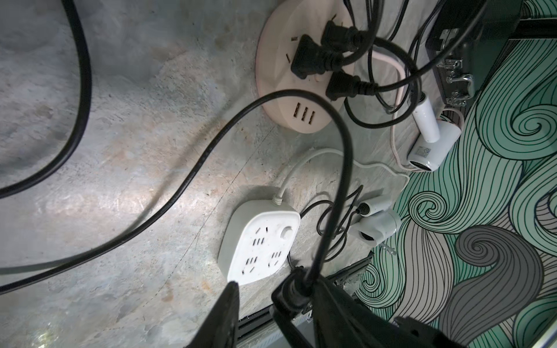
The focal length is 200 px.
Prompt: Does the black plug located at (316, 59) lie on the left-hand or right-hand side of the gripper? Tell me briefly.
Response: That's right.

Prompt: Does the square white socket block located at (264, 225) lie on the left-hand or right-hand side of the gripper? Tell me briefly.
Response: That's left.

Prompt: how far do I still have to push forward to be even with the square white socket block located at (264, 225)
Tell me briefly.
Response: Approximately 11.0 centimeters.

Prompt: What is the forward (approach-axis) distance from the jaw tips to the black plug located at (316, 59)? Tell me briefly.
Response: 10.6 centimeters or so.

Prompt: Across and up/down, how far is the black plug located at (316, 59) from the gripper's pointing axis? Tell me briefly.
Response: The gripper should go 3.1 centimeters right and 9.6 centimeters up.

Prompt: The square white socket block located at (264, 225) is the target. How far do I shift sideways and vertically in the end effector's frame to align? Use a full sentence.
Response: It's 1.2 centimeters left and 5.6 centimeters down in the gripper's frame.

